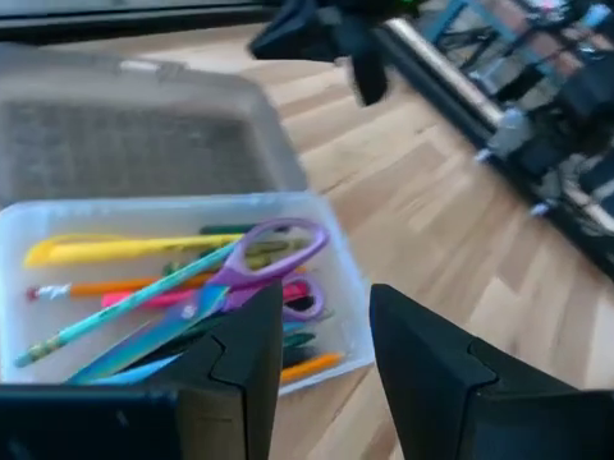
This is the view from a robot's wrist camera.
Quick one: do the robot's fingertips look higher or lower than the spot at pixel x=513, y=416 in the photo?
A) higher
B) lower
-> A
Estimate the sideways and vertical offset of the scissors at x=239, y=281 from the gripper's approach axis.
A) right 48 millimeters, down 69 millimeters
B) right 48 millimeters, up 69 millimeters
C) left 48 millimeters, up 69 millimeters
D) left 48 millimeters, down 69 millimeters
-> D
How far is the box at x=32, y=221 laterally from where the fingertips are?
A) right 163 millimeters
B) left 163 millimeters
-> B
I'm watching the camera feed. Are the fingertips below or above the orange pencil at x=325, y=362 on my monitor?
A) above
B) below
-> A
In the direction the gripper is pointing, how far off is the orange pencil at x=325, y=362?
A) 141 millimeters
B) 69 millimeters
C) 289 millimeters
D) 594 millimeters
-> A
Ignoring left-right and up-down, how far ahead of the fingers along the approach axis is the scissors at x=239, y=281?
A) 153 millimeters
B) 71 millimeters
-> A
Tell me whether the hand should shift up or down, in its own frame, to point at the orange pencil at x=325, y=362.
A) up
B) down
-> B
